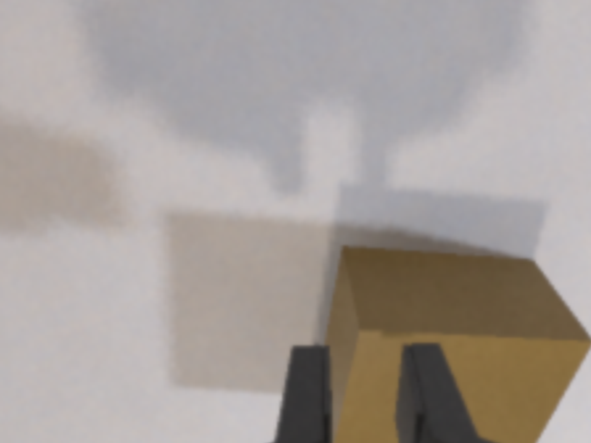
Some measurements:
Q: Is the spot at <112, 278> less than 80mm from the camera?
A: no
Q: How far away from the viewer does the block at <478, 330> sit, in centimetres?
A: approx. 11.7cm
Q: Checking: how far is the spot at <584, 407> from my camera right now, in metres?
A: approx. 0.182m
